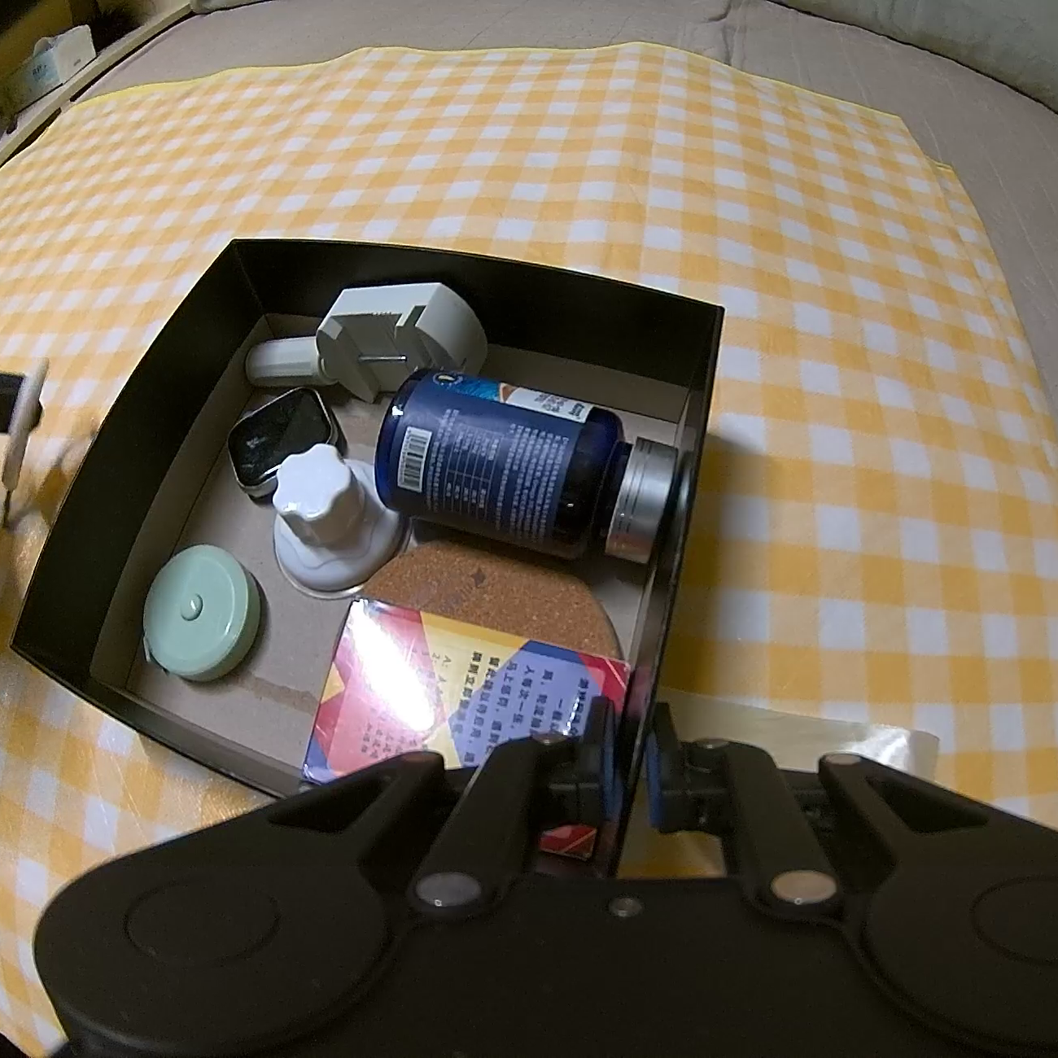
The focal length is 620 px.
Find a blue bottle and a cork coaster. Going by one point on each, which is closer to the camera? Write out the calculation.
Blue bottle: at (504, 465), depth ~ 17.9 cm
Cork coaster: at (488, 595), depth ~ 20.1 cm
Depths: 17.9 < 20.1
Closer: blue bottle
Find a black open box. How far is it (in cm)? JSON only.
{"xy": [488, 286], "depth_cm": 21.6}
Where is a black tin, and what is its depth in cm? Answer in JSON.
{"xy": [285, 440], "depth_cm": 22.9}
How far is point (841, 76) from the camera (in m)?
0.510
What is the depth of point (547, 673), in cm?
16.8
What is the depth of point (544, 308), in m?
0.218
